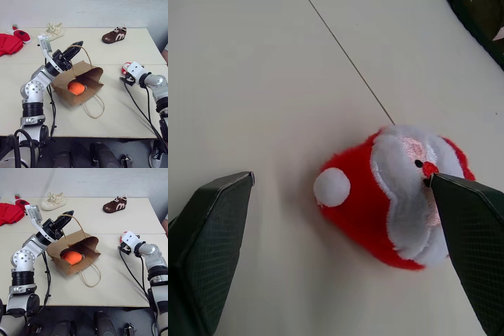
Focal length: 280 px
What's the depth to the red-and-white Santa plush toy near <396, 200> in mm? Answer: 114
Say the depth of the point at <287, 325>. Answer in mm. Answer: 103
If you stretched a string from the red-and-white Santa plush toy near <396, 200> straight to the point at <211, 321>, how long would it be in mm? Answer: 77
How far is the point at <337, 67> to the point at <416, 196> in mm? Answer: 120
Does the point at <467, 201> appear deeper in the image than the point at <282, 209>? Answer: No
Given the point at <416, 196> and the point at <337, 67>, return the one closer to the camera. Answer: point at <416, 196>
